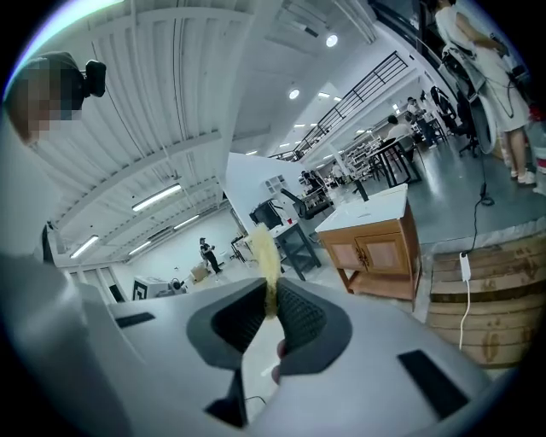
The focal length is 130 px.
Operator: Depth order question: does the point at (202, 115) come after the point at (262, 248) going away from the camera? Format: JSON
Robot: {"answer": true}
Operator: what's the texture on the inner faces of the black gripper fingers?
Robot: fine ridged grid
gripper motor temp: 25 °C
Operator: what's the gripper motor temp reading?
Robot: The gripper motor is at 25 °C.
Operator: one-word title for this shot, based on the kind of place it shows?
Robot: Workshop
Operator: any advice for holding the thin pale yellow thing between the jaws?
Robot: light grip, don't crush it
